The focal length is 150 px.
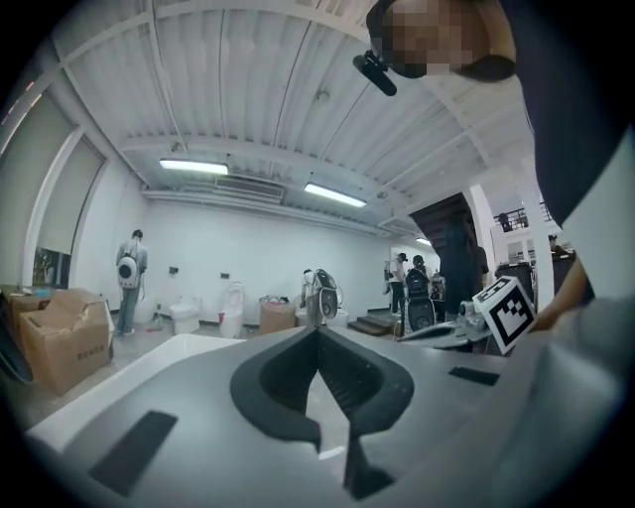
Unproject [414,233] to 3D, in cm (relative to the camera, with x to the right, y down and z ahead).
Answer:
(309.6, -64.8, 431.5)

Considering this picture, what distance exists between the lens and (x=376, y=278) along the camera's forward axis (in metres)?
4.539

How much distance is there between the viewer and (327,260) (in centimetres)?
400.3

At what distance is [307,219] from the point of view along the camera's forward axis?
3791mm

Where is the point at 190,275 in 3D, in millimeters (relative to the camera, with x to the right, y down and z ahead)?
(-2837, 480, 2749)

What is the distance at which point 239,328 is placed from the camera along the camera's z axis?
2.492 metres

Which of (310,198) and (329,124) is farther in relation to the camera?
(310,198)

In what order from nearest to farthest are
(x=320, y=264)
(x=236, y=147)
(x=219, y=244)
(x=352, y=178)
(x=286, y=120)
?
(x=286, y=120) < (x=236, y=147) < (x=352, y=178) < (x=219, y=244) < (x=320, y=264)

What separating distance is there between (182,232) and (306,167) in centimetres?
315.2

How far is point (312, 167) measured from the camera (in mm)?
2197

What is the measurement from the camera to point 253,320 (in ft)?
10.178

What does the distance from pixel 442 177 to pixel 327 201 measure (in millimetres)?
2530

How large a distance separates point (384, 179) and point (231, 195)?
3.135 meters

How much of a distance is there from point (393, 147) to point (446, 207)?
190.1 cm

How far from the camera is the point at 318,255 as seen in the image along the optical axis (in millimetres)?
3931

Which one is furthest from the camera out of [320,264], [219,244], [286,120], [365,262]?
[365,262]

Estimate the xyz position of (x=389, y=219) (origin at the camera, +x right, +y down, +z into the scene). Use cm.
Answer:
(182.9, -86.9, 356.5)

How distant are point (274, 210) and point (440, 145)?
3.287 meters

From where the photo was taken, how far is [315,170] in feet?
7.393

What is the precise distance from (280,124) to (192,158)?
5.946ft

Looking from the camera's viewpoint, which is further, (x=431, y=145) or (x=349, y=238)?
(x=349, y=238)

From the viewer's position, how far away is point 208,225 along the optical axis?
3.050m

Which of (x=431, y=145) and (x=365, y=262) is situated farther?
(x=365, y=262)
